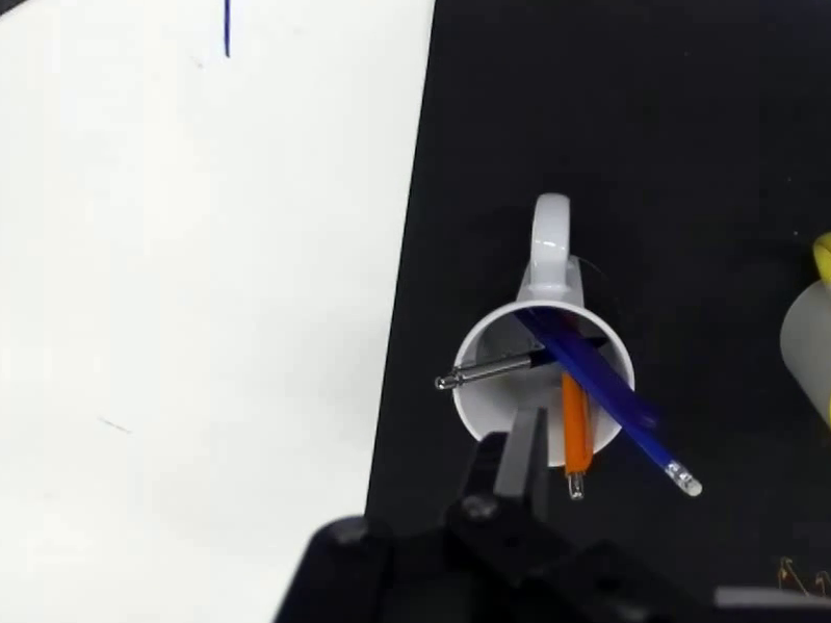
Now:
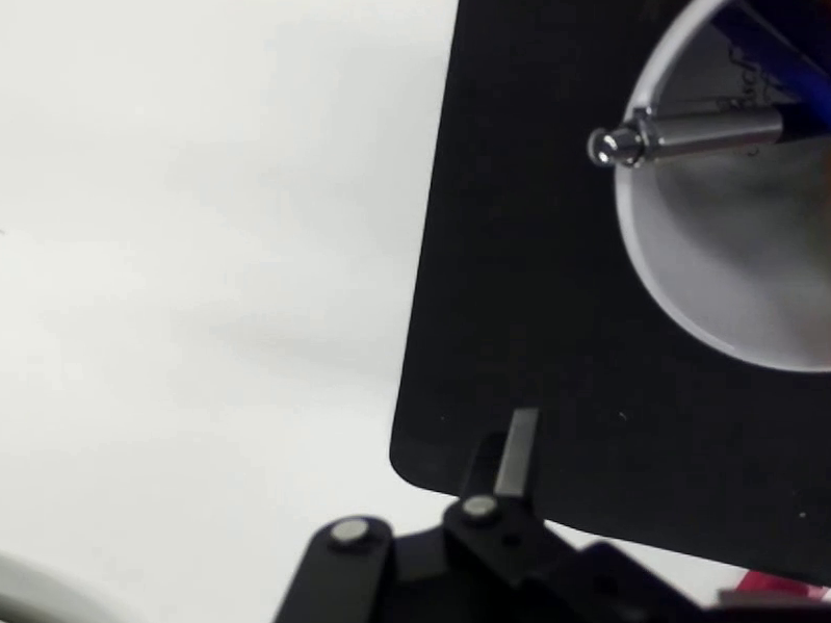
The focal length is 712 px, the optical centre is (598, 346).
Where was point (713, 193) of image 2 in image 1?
[523, 387]
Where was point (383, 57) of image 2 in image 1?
[355, 328]
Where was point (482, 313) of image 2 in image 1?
[412, 460]
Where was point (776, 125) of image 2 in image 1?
[527, 361]
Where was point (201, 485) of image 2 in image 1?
[227, 593]
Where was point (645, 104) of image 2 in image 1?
[458, 364]
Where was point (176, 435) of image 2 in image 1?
[215, 557]
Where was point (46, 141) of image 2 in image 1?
[165, 380]
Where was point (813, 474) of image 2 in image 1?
[627, 549]
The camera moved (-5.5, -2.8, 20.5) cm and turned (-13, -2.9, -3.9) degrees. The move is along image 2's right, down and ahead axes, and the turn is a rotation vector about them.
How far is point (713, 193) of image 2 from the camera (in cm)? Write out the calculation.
In image 1: (523, 387)
Lens distortion: small
Without the rotation = (523, 387) rotated by (13, 2.9, 3.9) degrees = (562, 220)
Disparity in x = 562 - 713 = -151 px
Pixels from centre = 562 - 598 = -36 px
Depth = (focal length · move right - pixels from centre · move ahead) / disparity = (712 · (-5.5) - (-36) · 20.5) / (-151) = (-3916 - (-738)) / (-151) = -3178 / (-151) = 21.0 cm
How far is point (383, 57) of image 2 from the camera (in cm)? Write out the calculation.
In image 1: (355, 328)
Lens distortion: small
Without the rotation = (355, 328) rotated by (13, 2.9, 3.9) degrees = (394, 148)
Disparity in y = 148 - 57 = 91 px
Pixels from centre = 148 - 346 = -198 px
Depth = (focal length · move down - pixels from centre · move ahead) / disparity = (712 · (-2.8) - (-198) · 20.5) / 91 = (-1993.6 - (-4059)) / 91 = 2065.4 / 91 = 22.7 cm
